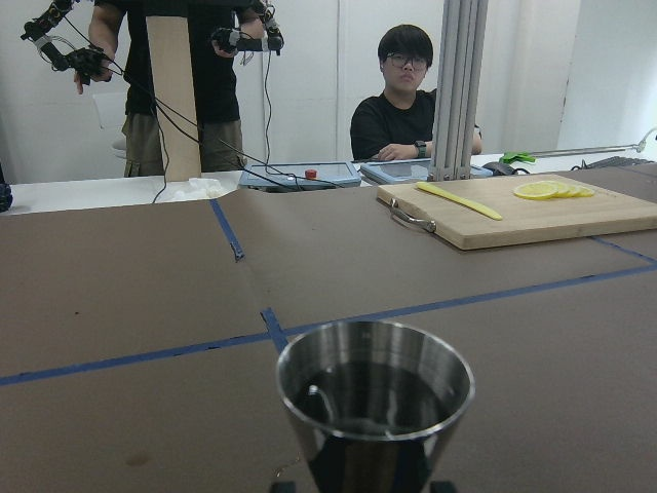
[request] Estimate depth: the point at (25, 161). (in inches) A rough figure will do.
[reply] 85 inches
[request] For the point at (325, 239) and the point at (568, 437), which is farther from the camera?
[reply] the point at (325, 239)
[request] Let me know the depth of the point at (441, 403). (in inches) A rough figure will do.
[reply] 7 inches
[request] What distance separates the point at (441, 403) from the point at (48, 17)? (in inches) A rough figure will do.
[reply] 58 inches
[request] What's the distance from my viewpoint to the point at (48, 17)? (in inches) A rough figure will do.
[reply] 48 inches
